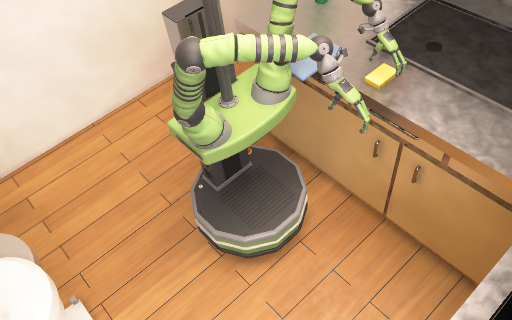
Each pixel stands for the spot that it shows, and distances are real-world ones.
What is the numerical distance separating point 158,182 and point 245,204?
0.743 m

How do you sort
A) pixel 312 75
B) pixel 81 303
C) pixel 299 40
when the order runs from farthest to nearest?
1. pixel 81 303
2. pixel 312 75
3. pixel 299 40

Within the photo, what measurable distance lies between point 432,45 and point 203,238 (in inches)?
60.84

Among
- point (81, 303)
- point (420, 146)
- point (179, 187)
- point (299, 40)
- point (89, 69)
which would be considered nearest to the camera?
point (299, 40)

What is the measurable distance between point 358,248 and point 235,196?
720 millimetres

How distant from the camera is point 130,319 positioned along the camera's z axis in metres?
2.283

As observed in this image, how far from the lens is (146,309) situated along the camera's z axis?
230.9cm

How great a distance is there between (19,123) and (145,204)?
0.975 m

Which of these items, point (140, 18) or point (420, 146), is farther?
point (140, 18)

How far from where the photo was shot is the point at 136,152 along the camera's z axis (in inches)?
118.37

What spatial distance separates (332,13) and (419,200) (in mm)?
1014

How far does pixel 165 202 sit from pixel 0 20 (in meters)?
1.350

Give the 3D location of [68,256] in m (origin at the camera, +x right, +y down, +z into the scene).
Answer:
(-1.066, 0.549, 2.549)

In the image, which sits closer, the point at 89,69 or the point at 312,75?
the point at 312,75

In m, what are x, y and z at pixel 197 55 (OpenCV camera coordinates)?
(-0.164, -0.293, 1.256)

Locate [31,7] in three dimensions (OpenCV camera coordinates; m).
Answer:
(-1.258, -0.854, 2.512)

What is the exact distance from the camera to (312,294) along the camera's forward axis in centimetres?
227.9

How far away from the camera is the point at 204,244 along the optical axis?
2.518 m

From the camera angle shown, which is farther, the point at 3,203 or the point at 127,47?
the point at 127,47

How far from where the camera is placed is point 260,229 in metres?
2.247

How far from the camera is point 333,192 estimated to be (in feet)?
8.725

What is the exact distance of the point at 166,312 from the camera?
2289 millimetres

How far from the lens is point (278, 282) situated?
2336 mm
